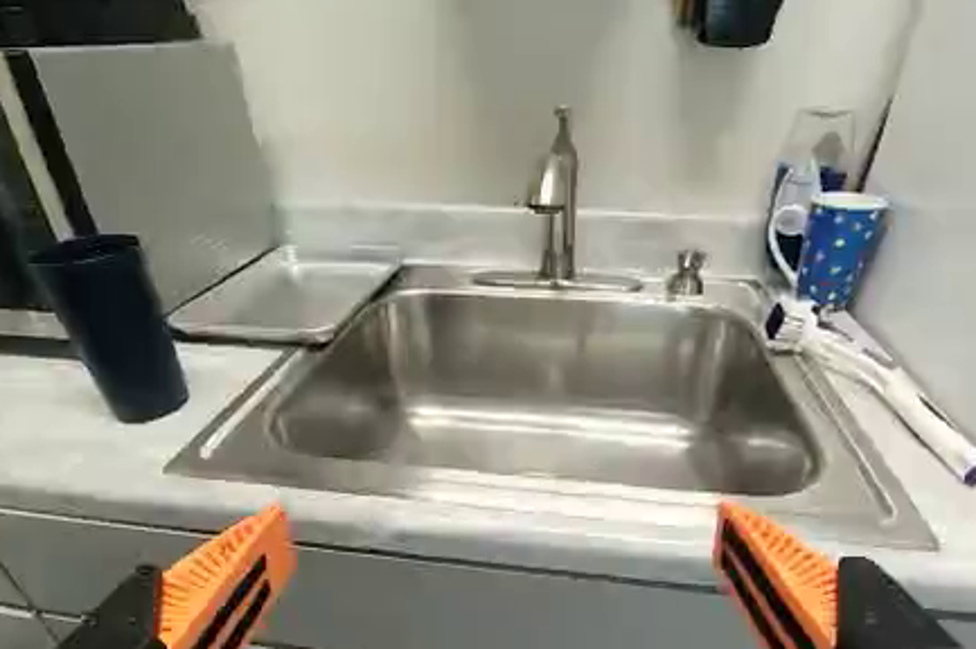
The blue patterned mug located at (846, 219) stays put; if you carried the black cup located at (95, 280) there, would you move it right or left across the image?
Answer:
right
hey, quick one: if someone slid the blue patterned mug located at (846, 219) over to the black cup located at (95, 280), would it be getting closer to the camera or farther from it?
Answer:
closer
